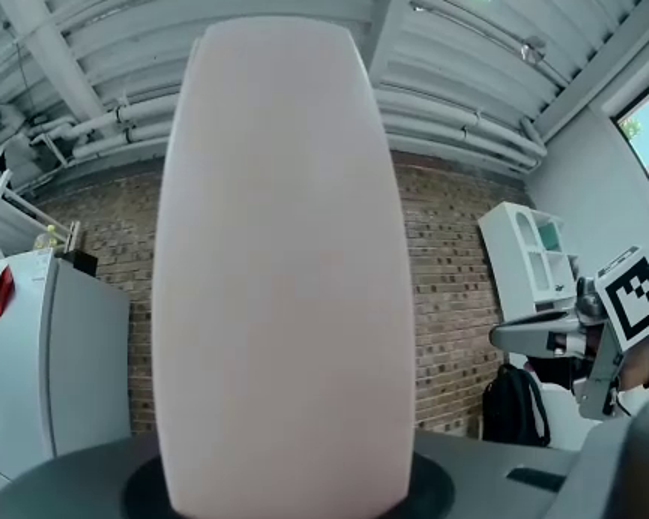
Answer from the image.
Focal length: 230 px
Please tell me the depth of point <84, 344> as seen from the camera.
a) 31.8 cm
b) 54.5 cm
c) 10.9 cm
d) 18.6 cm
b

From where the camera stands, is point <140, 161> or point <185, 441> closer?
a) point <185, 441>
b) point <140, 161>
a

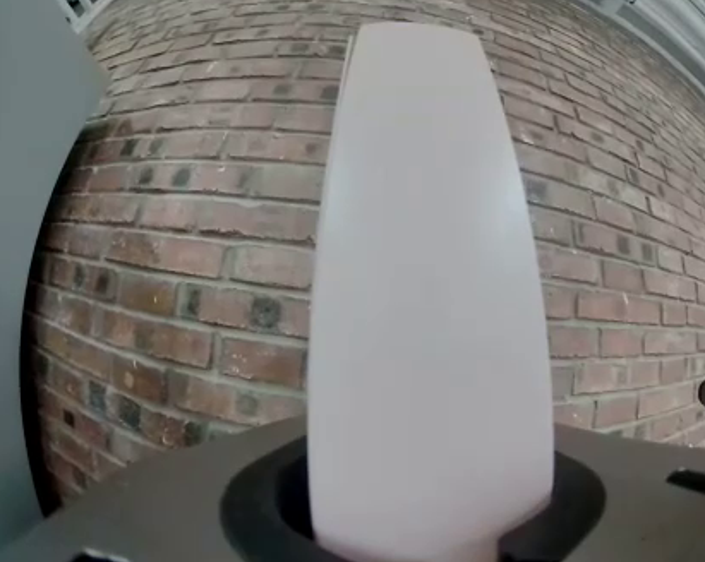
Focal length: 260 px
Please tell me the depth of point <560, 203> as seen from the camera.
a) 19.9 cm
b) 12.4 cm
c) 7.7 cm
d) 31.9 cm
d

From where the camera stands, is point <585, 346> or point <609, 175> closer?
a) point <609, 175>
b) point <585, 346>
b

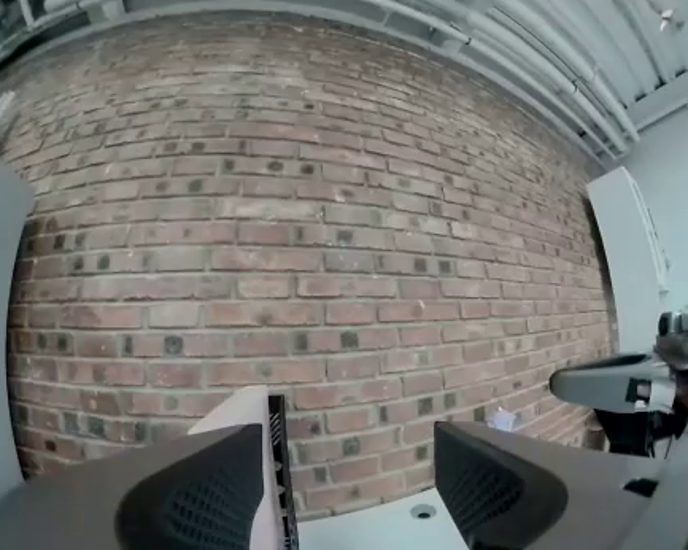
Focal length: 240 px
Please tell me the depth of point <177, 393> as seen from the camera.
a) 91.8 cm
b) 38.8 cm
c) 59.7 cm
d) 25.2 cm
b

From where the camera stands, is point <514, 113> or point <344, 296> closer?
a) point <344, 296>
b) point <514, 113>
a

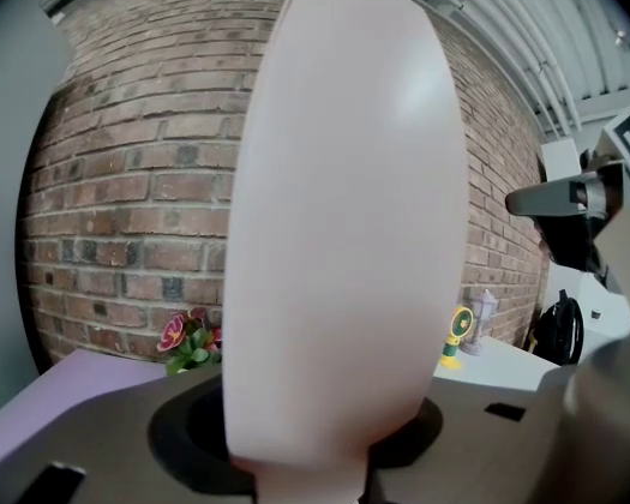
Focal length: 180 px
Please tell me the depth of point <235, 162> as seen from the camera.
a) 28.0 cm
b) 16.1 cm
c) 5.3 cm
d) 9.2 cm
a

From where the camera stands, is point <192, 339> or point <225, 172> closer?
a) point <225, 172>
b) point <192, 339>
b

